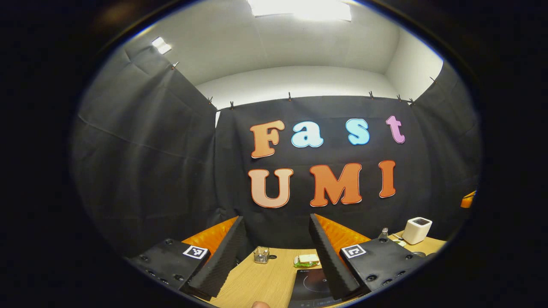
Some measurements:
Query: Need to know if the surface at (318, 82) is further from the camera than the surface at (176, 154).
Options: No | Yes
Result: Yes
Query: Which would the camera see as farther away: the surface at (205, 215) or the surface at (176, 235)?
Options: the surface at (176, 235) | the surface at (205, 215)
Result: the surface at (205, 215)
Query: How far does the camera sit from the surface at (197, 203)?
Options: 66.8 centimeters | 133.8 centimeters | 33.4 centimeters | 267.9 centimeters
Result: 66.8 centimeters
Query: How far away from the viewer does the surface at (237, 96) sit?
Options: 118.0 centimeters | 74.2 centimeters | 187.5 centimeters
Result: 187.5 centimeters
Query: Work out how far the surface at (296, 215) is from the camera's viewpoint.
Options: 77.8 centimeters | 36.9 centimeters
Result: 77.8 centimeters
